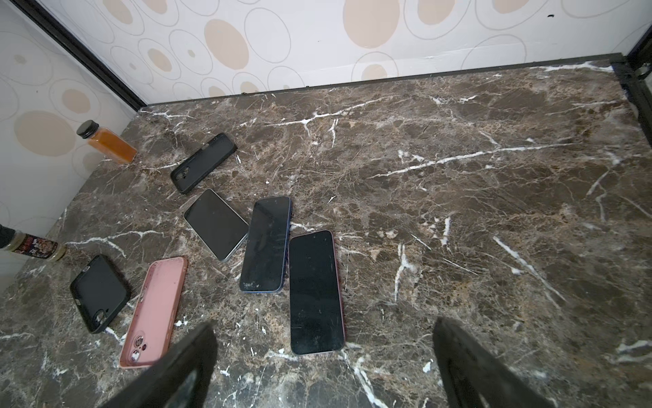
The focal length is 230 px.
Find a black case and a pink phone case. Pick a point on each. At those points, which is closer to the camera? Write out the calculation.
Black case: pixel (195, 167), depth ~ 50.3 cm
Pink phone case: pixel (150, 327), depth ~ 35.7 cm
Depths: 35.7 < 50.3
Closer to the camera: pink phone case
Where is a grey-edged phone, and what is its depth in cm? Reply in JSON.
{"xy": [220, 227], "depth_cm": 40.1}
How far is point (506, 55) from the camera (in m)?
0.416
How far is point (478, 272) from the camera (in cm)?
27.2
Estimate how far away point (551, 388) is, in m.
0.213
